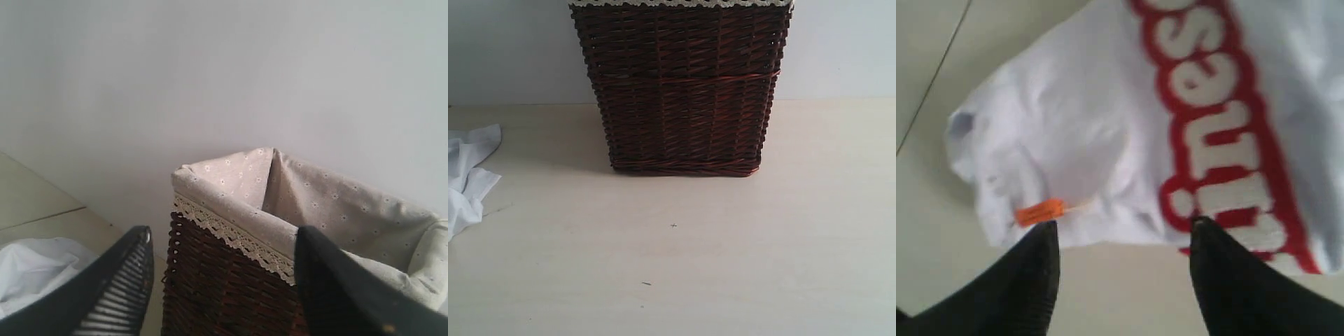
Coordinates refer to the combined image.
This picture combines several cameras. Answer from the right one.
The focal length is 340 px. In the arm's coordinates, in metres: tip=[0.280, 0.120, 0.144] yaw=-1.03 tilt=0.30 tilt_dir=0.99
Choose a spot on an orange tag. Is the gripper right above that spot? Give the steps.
Orange tag: pixel (1040, 211)
Spot straight below the gripper: (1144, 181)
Error right in the picture ≈ -0.071 m
Error up in the picture ≈ -0.021 m
Picture right, in the arm's axes = (cos(yaw), sin(yaw)) = (cos(-1.03), sin(-1.03)) = (0.515, -0.857)
Picture up, in the arm's axes = (-sin(yaw), cos(yaw)) = (0.857, 0.515)
Move = error right × picture right + error up × picture up = -0.071 × (0.515, -0.857) + (-0.021) × (0.857, 0.515) = (-0.055, 0.050) m
Target = tip + move = (0.280, 0.120) + (-0.055, 0.050) = (0.225, 0.170) m
Distance to move = √((-0.055)² + 0.050²) = 0.074 m
Lined up (within 0.02 m)? 0.074 ≥ 0.02, so no
